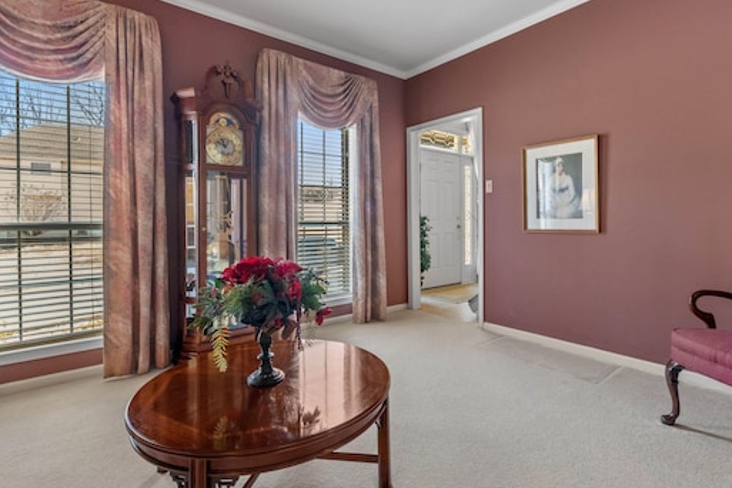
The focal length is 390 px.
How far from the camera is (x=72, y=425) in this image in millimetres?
2210

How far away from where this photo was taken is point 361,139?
408 cm

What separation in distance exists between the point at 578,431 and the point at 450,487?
832 mm

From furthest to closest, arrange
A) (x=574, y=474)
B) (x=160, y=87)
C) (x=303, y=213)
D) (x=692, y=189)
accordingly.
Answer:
(x=303, y=213) > (x=160, y=87) > (x=692, y=189) > (x=574, y=474)

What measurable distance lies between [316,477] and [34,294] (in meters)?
2.32

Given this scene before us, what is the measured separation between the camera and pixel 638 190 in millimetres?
2703

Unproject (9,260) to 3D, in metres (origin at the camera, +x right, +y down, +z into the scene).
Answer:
(-2.28, 0.10, 2.63)

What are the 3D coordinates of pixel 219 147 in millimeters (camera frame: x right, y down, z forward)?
(-1108, -738, 3005)

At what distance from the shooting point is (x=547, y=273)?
330 cm

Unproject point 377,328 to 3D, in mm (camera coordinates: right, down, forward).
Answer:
(126, 840, 3915)

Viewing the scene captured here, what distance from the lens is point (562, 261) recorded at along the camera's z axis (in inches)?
125

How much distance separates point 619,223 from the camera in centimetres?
281

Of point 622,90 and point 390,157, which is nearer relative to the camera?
point 622,90

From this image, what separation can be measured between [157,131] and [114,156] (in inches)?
13.0

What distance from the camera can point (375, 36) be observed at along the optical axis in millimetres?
3654

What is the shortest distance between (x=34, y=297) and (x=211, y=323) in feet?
6.69

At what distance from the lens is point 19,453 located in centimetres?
197

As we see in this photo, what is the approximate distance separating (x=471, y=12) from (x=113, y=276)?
3424 millimetres

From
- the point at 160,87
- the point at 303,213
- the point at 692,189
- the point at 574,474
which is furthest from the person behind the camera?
the point at 303,213

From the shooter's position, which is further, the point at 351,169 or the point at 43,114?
the point at 351,169

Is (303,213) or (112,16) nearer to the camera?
(112,16)

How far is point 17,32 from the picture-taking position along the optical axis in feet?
8.00

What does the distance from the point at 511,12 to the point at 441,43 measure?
0.77 meters
